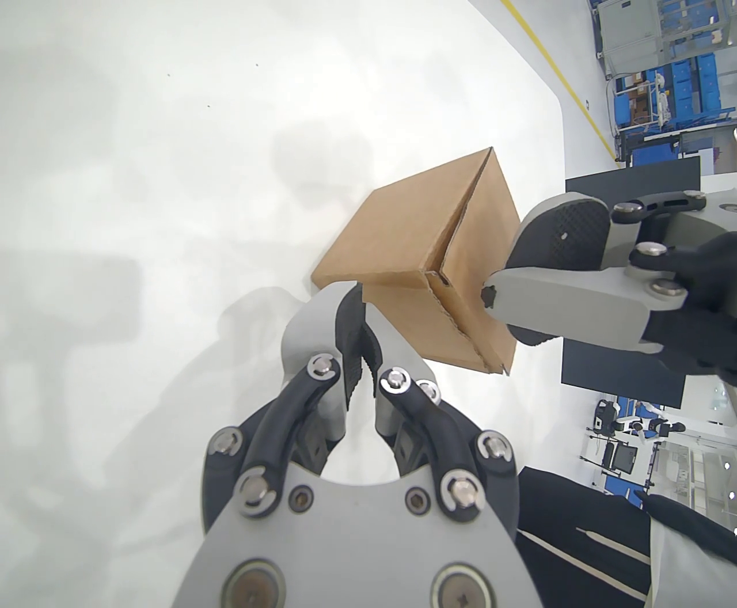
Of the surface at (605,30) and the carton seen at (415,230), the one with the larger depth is the surface at (605,30).
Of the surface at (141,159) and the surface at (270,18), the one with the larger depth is the surface at (270,18).
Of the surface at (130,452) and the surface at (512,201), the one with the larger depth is the surface at (512,201).
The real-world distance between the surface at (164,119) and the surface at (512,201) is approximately 6.8 inches.
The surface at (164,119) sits 4.4 inches from the camera.
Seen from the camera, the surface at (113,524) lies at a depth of 4.1 inches.
